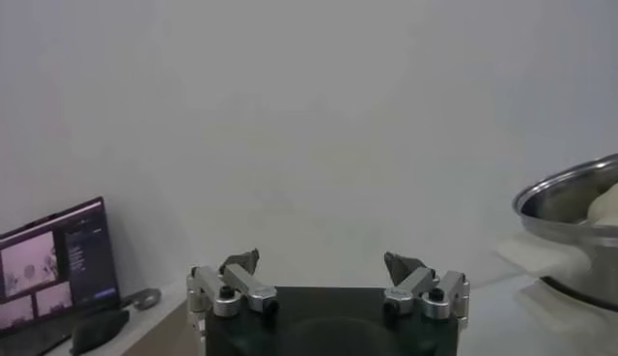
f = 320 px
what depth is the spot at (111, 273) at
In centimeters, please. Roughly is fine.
The spot at (111, 273) sits 73 cm from the camera.

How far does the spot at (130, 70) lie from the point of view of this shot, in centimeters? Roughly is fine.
The picture puts the spot at (130, 70) at a depth of 74 cm.

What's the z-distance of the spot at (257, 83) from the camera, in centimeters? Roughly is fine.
The z-distance from the camera to the spot at (257, 83) is 69 cm.

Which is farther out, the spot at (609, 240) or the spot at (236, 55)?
Of the spot at (609, 240) and the spot at (236, 55), the more distant from the viewpoint is the spot at (236, 55).

